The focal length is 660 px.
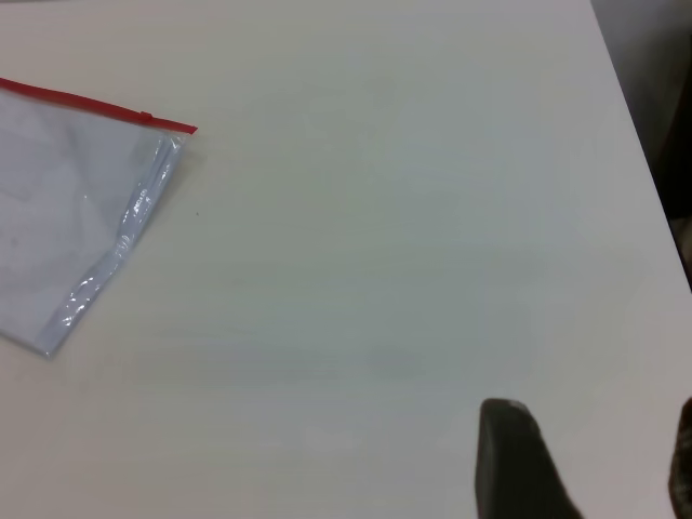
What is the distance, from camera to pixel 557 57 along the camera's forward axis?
2.198 ft

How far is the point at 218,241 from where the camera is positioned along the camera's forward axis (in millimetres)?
568

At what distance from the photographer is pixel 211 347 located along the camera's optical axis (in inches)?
20.42

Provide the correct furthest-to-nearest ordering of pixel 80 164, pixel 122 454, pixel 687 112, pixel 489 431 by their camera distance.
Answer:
pixel 687 112
pixel 80 164
pixel 122 454
pixel 489 431

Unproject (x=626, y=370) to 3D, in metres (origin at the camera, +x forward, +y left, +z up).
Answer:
(0.491, -0.212, -0.078)

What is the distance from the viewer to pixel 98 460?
475 millimetres

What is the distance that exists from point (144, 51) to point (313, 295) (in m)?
0.346

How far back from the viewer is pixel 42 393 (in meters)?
0.505

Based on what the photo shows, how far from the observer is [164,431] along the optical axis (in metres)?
0.484

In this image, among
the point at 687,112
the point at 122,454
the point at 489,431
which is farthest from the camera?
the point at 687,112

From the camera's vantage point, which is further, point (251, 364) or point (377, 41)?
point (377, 41)

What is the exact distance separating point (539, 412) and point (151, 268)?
0.330 m

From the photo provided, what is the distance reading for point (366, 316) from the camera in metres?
0.525

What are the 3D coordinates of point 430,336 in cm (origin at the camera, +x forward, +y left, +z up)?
(51.3, -7.1, -5.6)

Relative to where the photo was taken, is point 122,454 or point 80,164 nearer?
point 122,454

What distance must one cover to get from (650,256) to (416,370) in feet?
0.716

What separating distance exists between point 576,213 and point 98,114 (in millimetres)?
457

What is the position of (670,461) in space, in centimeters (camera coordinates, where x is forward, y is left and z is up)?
(45.6, -22.7, -13.5)

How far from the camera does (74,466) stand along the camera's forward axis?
0.473m

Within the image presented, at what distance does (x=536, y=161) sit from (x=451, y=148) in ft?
0.254

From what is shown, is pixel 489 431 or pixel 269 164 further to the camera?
pixel 269 164

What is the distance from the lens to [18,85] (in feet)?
2.190

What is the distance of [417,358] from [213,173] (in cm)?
25.6
